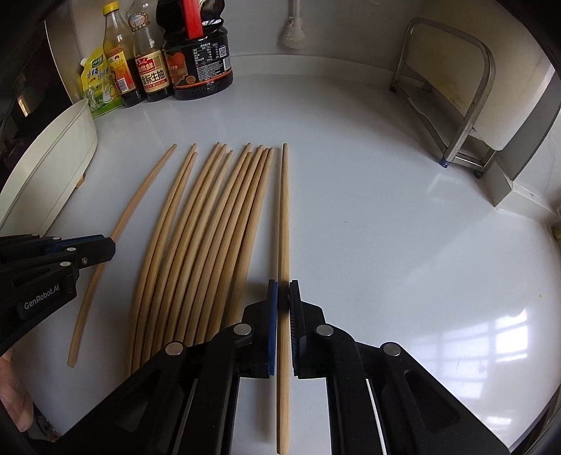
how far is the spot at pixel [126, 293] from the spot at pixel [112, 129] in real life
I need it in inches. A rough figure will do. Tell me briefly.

About 12 in apart.

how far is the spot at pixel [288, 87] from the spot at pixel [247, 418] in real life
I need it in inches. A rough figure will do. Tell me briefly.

About 15 in apart.

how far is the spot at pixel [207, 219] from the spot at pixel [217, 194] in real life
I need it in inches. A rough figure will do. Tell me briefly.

About 1 in apart.

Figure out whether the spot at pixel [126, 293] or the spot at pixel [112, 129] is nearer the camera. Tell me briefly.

Should be the spot at pixel [126, 293].

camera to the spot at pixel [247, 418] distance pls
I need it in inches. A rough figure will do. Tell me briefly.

It's roughly 4 in from the lens.

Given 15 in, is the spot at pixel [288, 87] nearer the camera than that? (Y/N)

Y.

